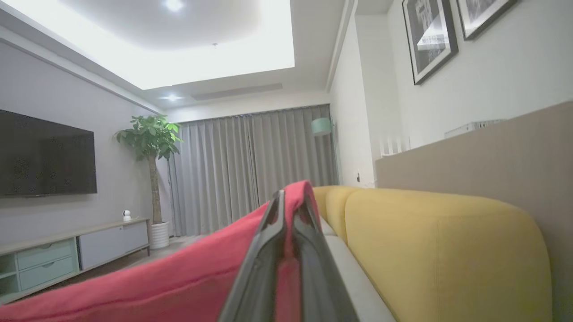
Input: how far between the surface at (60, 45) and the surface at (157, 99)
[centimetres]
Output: 157.0 centimetres
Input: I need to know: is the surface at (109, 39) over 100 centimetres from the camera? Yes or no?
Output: Yes
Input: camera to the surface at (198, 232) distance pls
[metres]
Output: 3.922 metres
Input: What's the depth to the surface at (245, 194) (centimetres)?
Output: 389.9 centimetres
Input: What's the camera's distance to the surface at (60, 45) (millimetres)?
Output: 2121 millimetres
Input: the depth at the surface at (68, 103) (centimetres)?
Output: 231.8 centimetres
